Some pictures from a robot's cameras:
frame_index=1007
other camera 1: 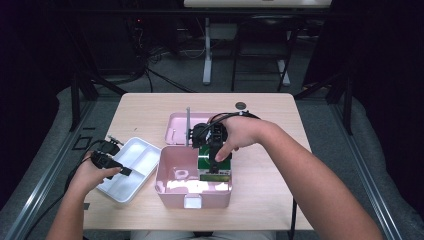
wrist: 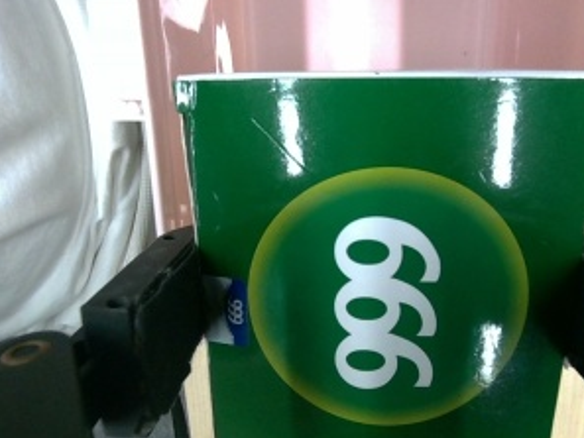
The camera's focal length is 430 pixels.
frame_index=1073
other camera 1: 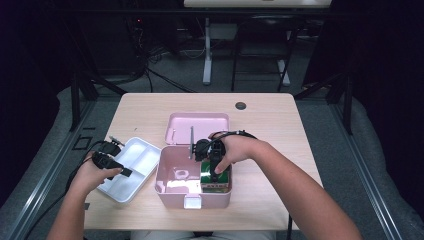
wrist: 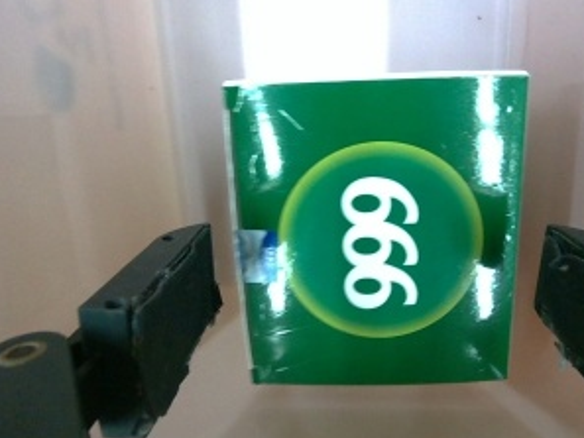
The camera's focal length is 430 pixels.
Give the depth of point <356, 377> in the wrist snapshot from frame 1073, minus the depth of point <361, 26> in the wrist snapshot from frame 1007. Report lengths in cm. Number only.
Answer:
-12.3
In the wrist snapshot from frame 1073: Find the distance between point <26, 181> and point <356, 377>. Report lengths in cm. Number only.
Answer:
17.5
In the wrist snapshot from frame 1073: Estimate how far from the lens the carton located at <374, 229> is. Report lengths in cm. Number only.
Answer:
11.5
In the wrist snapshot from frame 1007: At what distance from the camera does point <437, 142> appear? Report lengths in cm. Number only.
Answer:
7.2
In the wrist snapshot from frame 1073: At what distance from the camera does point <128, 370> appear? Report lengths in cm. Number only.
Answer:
7.0
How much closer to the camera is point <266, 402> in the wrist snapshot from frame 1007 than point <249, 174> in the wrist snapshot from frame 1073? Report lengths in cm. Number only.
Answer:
2.6
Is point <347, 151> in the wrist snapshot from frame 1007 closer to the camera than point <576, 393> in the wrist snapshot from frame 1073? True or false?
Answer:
True.
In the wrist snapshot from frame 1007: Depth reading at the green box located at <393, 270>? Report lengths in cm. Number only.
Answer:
7.8
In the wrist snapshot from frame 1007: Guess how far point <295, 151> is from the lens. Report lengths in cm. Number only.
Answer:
7.6
